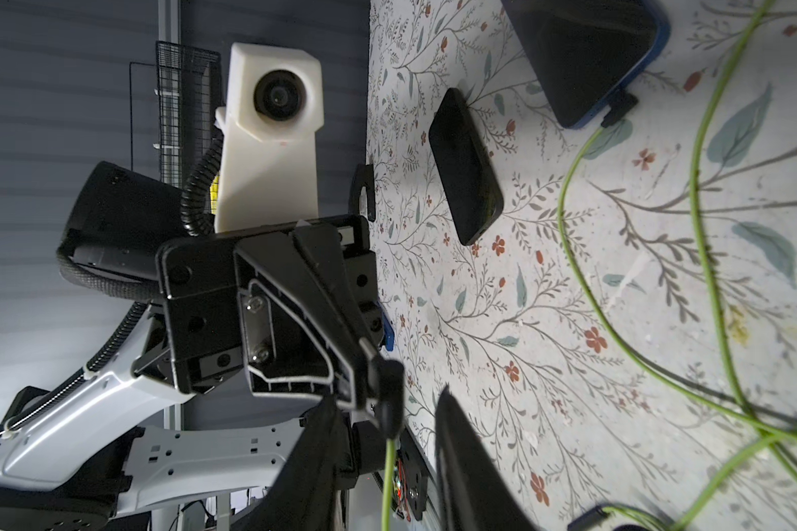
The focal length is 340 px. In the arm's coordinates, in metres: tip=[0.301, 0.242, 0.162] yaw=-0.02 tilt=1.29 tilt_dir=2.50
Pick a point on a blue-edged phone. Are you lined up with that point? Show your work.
Blue-edged phone: pixel (584, 26)
Going straight down, the gripper lands at: (731, 368)
Offset right in the picture ≈ -0.050 m
Offset up in the picture ≈ 0.177 m
Picture right, in the arm's axes = (cos(yaw), sin(yaw)) = (cos(-0.02), sin(-0.02)) = (1.000, -0.020)
Picture up, in the arm's axes = (-sin(yaw), cos(yaw)) = (0.020, 1.000)
Move = offset right · picture right + offset up · picture up = -0.050 · (1.000, -0.020) + 0.177 · (0.020, 1.000) = (-0.046, 0.178) m
Goal = tip + move = (0.301, 0.242) + (-0.046, 0.178) = (0.255, 0.420) m
Length of the move = √((-0.046)² + 0.178²) = 0.184 m
Lined up (within 0.02 m)? 0.184 ≥ 0.02, so no
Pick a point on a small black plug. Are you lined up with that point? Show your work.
Small black plug: pixel (383, 386)
Going straight down, the gripper lands at: (731, 368)
Offset right in the picture ≈ 0.003 m
Offset up in the picture ≈ 0.008 m, after correcting for the viewing angle (in raw pixels, the point is below the landing spot)
Picture right, in the arm's axes = (cos(yaw), sin(yaw)) = (cos(-0.02), sin(-0.02)) = (1.000, -0.020)
Picture up, in the arm's axes = (-sin(yaw), cos(yaw)) = (0.020, 1.000)
Move = offset right · picture right + offset up · picture up = 0.003 · (1.000, -0.020) + 0.008 · (0.020, 1.000) = (0.003, 0.008) m
Goal = tip + move = (0.301, 0.242) + (0.003, 0.008) = (0.304, 0.250) m
Length of the move = √(0.003² + 0.008²) = 0.009 m
Lined up (within 0.02 m)? 0.009 < 0.02, so yes
